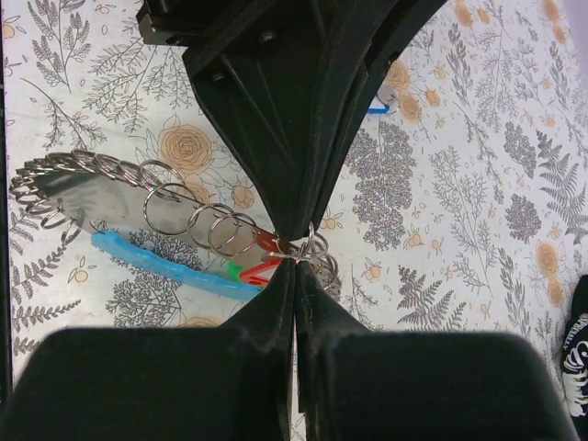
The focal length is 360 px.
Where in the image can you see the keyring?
[314, 246]

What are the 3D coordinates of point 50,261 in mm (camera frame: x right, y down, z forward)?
(-158, 23, 227)

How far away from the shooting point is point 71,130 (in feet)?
0.803

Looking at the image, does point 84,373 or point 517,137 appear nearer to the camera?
point 84,373

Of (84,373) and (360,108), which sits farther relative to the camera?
(360,108)

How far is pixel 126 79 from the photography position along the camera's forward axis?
266 millimetres

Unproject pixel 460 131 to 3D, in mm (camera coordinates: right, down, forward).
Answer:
(184, -105, 403)

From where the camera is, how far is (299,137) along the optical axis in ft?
0.430

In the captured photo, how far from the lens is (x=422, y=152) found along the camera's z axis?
0.373m

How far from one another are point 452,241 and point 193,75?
315 mm

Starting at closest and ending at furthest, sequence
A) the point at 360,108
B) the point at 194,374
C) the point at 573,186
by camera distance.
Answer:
the point at 194,374
the point at 360,108
the point at 573,186

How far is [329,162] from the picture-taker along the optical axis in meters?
0.142

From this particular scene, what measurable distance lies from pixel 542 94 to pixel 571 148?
3.35 inches

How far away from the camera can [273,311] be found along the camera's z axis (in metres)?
0.091

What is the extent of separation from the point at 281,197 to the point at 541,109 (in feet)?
1.602

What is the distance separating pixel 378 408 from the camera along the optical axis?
0.098 ft

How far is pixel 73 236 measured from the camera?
0.771ft

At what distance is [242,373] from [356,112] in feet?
0.384
